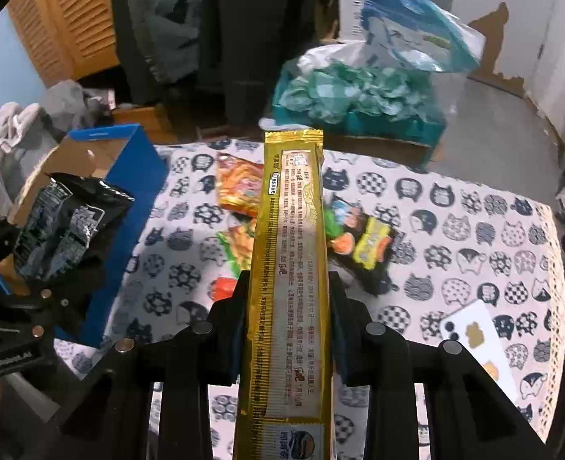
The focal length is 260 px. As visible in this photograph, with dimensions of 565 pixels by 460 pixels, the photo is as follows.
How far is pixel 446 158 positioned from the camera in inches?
32.17

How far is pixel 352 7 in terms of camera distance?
0.452 meters

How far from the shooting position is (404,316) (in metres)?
0.267

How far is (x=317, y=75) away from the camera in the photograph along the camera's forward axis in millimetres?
400

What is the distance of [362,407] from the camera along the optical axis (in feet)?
0.713

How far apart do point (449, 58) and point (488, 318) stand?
37.6 centimetres

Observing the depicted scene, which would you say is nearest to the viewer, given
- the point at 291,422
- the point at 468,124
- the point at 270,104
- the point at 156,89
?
the point at 291,422

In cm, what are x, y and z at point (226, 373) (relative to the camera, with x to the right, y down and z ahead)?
(-1.6, 4.1, 6.6)

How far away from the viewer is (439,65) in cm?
28.8

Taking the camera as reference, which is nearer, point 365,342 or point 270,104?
point 365,342

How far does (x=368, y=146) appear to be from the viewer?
0.481 m

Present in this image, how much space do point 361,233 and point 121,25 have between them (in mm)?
746

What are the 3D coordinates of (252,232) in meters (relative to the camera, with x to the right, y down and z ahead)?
(-0.032, 0.003, 0.275)

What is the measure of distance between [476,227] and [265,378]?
0.347 m

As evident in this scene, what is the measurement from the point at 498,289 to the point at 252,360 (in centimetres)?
34.2

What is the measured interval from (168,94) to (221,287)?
0.603 m

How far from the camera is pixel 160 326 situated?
0.272 metres

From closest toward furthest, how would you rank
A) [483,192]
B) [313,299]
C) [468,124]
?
[313,299]
[483,192]
[468,124]

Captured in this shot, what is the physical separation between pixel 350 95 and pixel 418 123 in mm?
145

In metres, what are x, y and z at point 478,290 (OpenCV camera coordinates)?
(0.248, 0.081, 0.258)

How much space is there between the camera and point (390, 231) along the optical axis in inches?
11.36

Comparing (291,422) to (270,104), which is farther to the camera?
(270,104)
